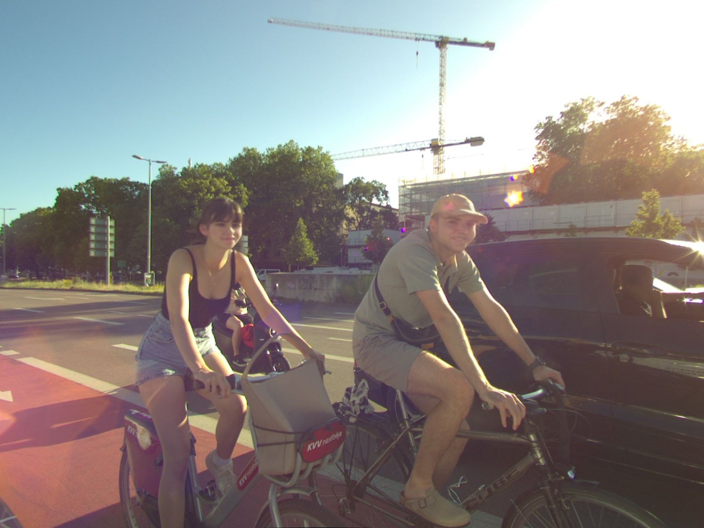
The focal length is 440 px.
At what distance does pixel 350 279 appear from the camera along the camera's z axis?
1994 millimetres

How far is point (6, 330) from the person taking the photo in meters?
10.6

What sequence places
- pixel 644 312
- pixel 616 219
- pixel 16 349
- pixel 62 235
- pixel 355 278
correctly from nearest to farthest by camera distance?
pixel 355 278 < pixel 644 312 < pixel 16 349 < pixel 616 219 < pixel 62 235

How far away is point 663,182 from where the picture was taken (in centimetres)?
4800

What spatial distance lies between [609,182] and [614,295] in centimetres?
5400

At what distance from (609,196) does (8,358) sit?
55.1m

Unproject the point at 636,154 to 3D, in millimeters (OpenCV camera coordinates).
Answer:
(29920, -11256, 48755)

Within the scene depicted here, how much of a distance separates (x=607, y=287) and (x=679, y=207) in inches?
1865

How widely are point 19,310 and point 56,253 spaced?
225ft

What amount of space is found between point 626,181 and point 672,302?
2628 inches

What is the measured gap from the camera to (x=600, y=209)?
147 feet

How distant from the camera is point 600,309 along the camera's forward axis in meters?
2.84

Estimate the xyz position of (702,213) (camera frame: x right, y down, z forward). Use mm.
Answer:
(30145, -4280, 40316)

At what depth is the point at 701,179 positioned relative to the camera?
57094 millimetres

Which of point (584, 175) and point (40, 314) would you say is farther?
point (584, 175)

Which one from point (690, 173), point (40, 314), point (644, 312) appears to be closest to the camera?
point (644, 312)

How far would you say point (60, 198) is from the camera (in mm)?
75830

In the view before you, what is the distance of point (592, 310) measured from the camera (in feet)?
9.66

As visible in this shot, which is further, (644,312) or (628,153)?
(628,153)

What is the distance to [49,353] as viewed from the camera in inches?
297

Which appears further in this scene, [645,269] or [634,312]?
[645,269]

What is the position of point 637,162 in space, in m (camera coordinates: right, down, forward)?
(29.95, -10.41, 48.74)

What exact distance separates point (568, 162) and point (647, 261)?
56.4 meters
